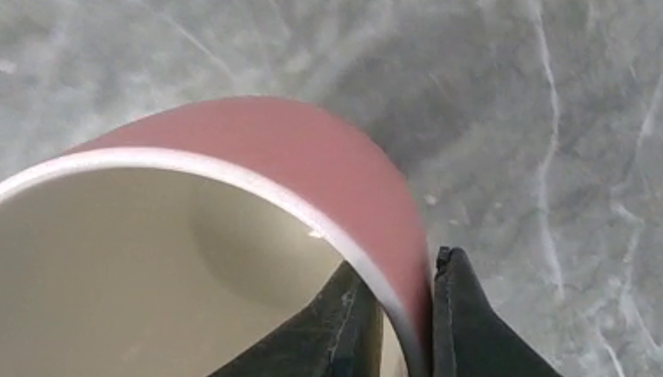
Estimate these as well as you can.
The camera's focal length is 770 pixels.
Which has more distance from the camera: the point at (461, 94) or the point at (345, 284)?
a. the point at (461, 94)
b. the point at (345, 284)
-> a. the point at (461, 94)
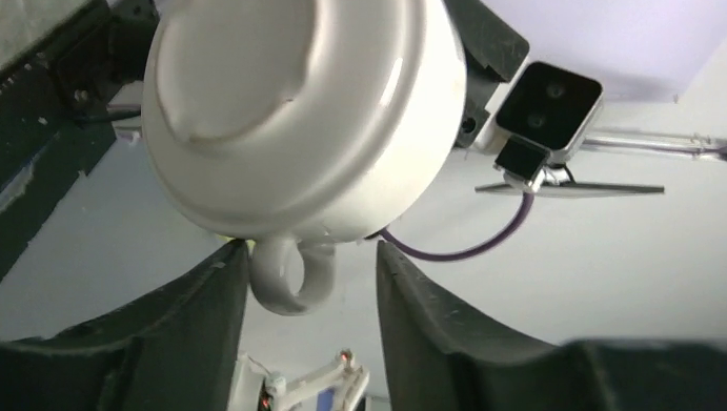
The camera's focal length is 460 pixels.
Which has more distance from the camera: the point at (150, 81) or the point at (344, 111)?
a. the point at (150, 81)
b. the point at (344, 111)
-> a. the point at (150, 81)
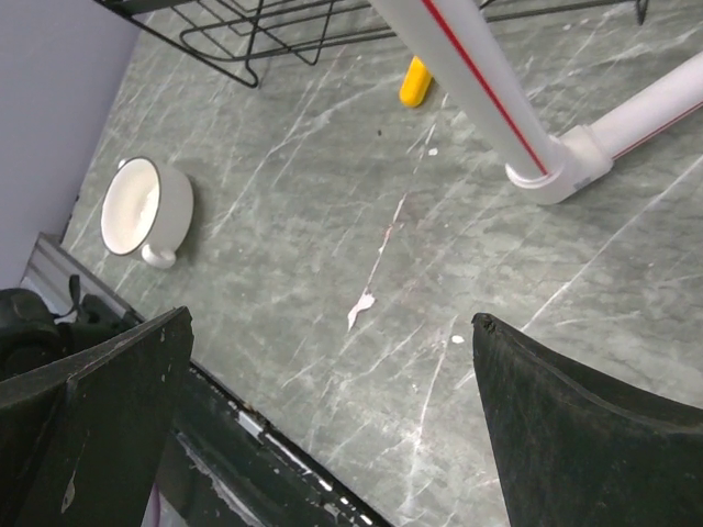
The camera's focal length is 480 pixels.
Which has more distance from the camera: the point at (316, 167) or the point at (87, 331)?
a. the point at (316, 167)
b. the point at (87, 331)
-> b. the point at (87, 331)
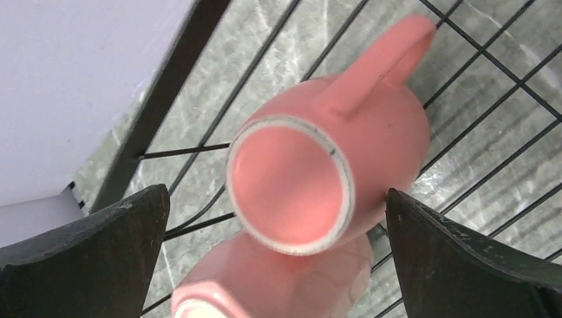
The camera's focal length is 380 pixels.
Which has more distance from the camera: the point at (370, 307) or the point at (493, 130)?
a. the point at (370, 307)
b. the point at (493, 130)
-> a. the point at (370, 307)
